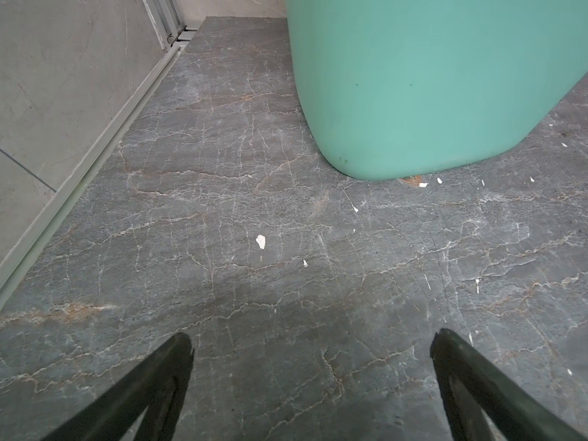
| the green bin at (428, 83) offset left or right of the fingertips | 6.0 centimetres right. |
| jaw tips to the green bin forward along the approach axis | 7.4 centimetres. |
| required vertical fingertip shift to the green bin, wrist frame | 8.5 centimetres up. |
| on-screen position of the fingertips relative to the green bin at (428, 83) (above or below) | Below. |
